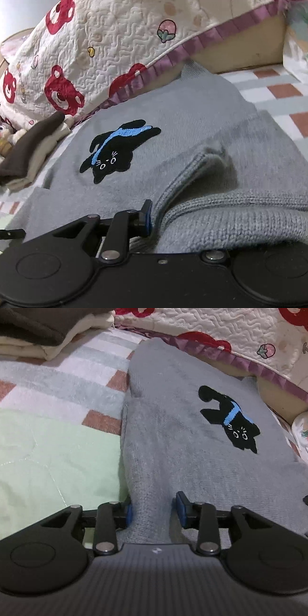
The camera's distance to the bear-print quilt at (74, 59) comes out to 57 cm.
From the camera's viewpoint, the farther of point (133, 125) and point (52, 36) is point (52, 36).
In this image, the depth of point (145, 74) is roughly 57 cm.
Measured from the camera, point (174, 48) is 49 cm away.
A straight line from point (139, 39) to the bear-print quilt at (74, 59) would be 27 cm long.
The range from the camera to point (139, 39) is 49 cm.
